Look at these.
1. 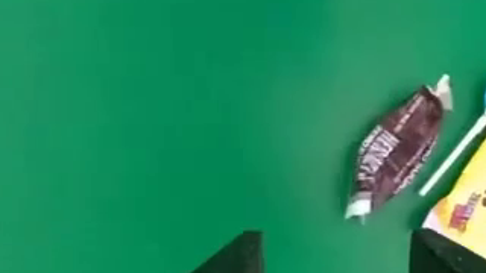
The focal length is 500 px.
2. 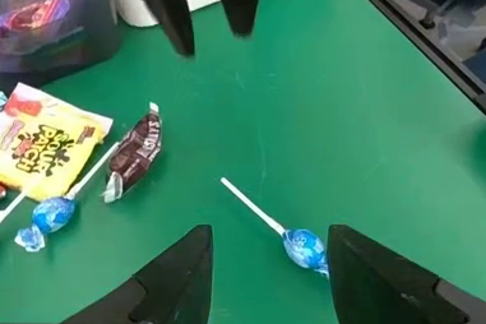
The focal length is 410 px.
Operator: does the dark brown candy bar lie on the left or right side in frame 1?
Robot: Right.
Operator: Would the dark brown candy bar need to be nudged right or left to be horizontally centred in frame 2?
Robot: Right.
